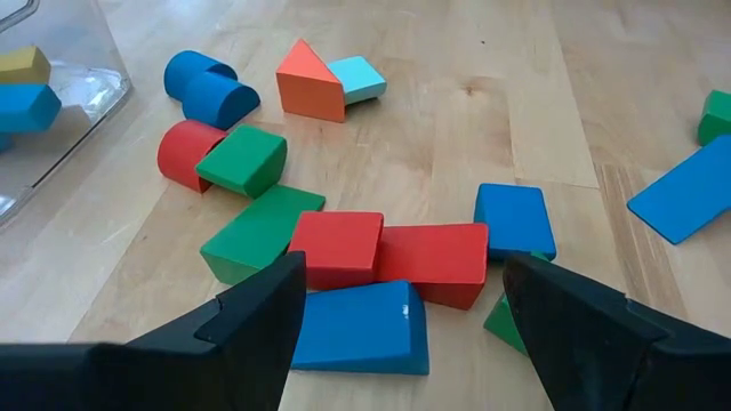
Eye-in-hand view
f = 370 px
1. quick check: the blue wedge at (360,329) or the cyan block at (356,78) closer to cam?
the blue wedge
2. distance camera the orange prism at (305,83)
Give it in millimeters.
218 mm
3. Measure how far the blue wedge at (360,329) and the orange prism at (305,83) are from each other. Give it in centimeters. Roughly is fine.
15 cm
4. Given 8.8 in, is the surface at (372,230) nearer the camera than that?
yes
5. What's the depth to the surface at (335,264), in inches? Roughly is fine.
6 in
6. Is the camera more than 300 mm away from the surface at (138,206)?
no
